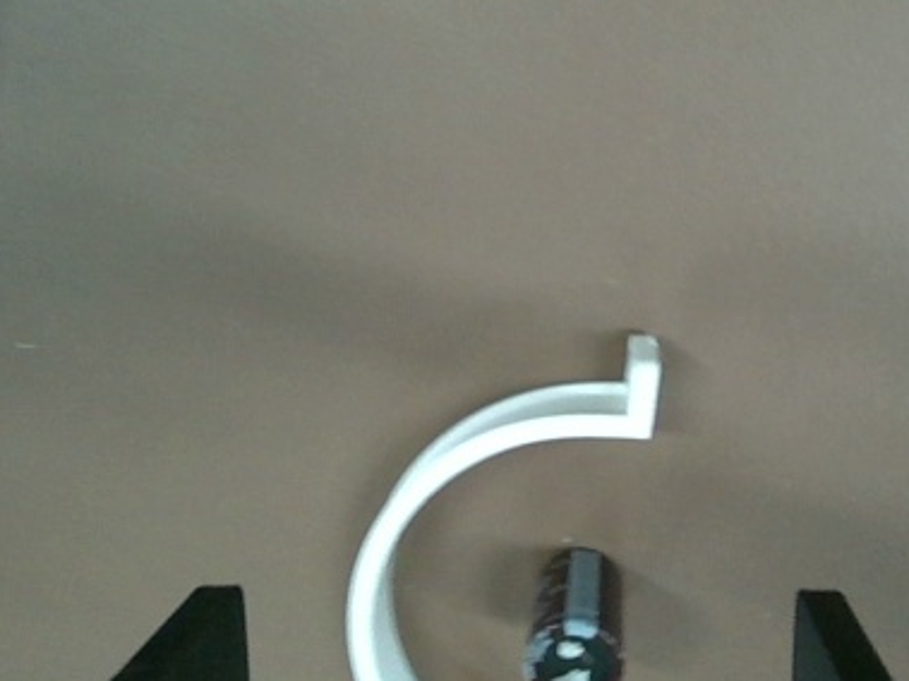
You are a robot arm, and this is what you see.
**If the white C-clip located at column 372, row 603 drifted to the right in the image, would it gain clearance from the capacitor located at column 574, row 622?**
no

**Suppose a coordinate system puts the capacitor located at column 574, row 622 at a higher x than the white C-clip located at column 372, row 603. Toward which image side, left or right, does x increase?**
right

